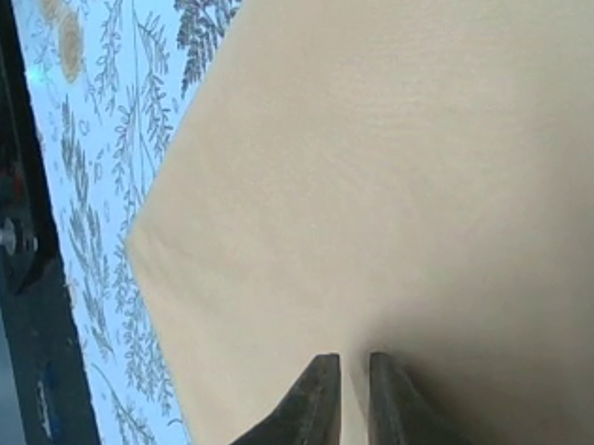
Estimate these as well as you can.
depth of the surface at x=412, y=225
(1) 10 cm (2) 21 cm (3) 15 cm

3

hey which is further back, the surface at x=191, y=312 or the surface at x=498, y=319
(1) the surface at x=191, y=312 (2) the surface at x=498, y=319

1

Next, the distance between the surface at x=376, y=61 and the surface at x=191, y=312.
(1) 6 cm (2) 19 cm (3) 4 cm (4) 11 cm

4

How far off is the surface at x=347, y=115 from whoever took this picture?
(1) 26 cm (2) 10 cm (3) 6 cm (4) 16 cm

4

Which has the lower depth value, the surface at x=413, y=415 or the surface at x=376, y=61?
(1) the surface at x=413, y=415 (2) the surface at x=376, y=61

1

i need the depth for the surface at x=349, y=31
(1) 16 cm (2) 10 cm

1

